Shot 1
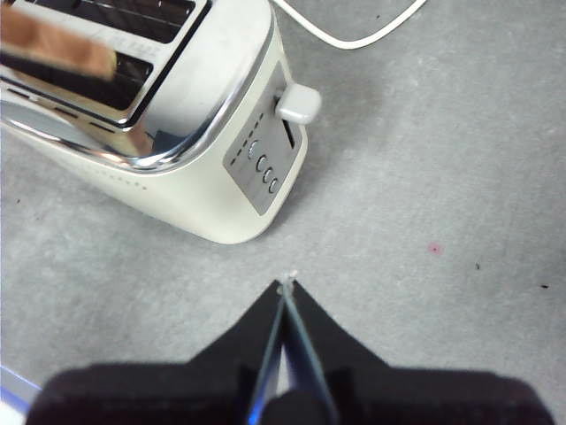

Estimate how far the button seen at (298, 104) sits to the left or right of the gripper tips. right by 5 mm
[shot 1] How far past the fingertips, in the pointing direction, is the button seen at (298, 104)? 183 mm
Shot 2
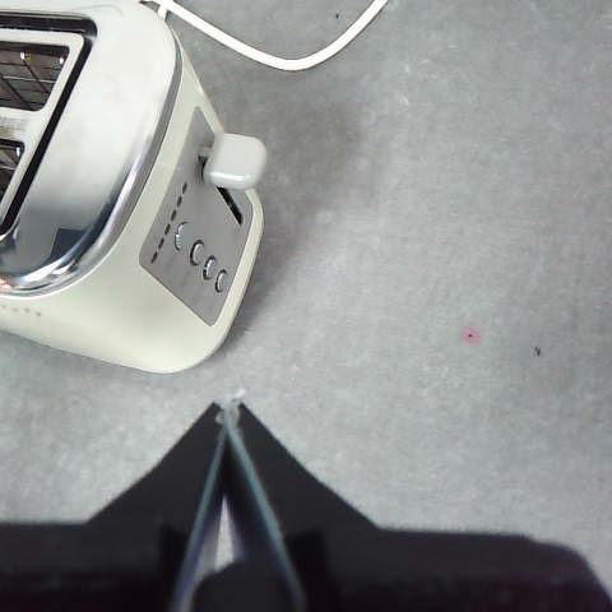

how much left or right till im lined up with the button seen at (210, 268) left by 14 mm
